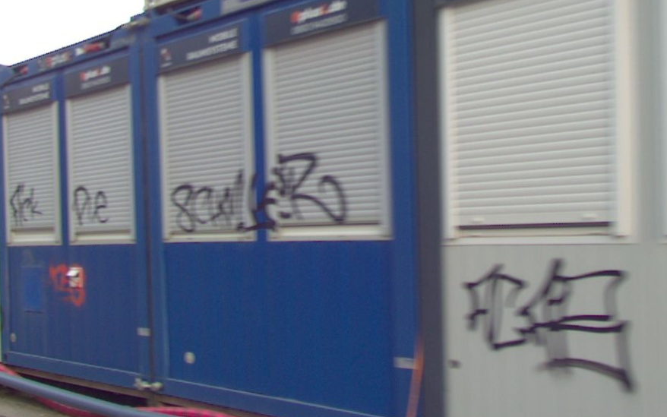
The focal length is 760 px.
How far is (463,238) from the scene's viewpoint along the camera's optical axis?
3933mm

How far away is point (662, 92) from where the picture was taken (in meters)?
3.29

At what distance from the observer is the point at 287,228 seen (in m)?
4.78

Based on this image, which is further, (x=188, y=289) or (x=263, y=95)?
(x=188, y=289)

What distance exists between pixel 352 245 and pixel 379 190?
1.24 feet

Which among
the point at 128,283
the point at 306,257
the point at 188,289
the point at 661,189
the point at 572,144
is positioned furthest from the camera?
the point at 128,283

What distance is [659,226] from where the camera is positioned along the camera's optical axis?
10.8 ft

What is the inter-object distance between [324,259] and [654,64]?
82.9 inches

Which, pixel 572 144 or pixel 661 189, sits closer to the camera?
pixel 661 189

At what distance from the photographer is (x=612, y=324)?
11.2 ft

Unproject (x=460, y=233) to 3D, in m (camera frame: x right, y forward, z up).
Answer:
(0.66, 3.91, -0.13)

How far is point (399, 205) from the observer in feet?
13.6

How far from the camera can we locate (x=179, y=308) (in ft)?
18.0

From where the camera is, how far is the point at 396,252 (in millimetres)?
4190

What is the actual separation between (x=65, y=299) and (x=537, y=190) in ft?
14.2

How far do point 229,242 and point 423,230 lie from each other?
1555 mm

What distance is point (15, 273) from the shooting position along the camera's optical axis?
6957mm

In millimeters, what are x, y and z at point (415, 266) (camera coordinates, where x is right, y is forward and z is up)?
(447, 4090, -311)

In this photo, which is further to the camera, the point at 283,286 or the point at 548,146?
the point at 283,286

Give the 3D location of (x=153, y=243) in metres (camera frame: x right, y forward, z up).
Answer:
(-1.33, 5.60, -0.25)

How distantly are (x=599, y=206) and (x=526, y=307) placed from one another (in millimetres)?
597

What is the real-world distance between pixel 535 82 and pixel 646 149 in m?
0.61

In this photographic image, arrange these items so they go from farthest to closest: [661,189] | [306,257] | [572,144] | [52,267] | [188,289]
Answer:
[52,267], [188,289], [306,257], [572,144], [661,189]
